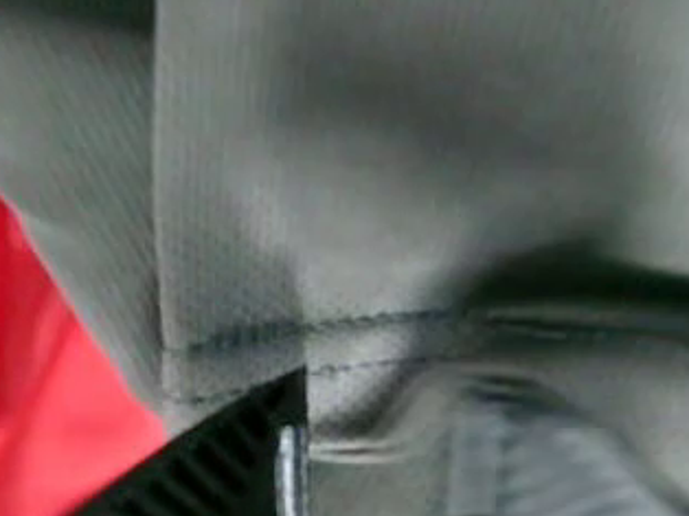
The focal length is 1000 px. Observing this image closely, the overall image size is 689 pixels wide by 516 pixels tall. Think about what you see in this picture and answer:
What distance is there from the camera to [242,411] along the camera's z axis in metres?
0.116

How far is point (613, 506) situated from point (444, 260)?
0.039 m

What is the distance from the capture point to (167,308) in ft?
0.421

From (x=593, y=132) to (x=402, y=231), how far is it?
27mm

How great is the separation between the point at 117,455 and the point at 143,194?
0.045 metres

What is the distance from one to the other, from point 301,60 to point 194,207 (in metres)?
0.023

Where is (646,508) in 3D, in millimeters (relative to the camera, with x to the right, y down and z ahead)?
(30, 25, 99)

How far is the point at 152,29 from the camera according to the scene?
0.126 meters

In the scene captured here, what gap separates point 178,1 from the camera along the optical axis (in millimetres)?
121

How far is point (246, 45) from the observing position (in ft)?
0.396

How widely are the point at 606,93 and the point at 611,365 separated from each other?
0.113ft

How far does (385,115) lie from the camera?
0.123 m

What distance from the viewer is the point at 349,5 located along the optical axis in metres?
0.121

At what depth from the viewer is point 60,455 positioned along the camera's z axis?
0.150 meters

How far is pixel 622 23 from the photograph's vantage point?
4.72 inches

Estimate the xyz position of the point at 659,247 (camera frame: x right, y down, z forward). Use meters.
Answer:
(0.040, -0.001, 0.128)

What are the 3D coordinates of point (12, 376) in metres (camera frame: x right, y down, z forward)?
(-0.048, 0.017, 0.144)
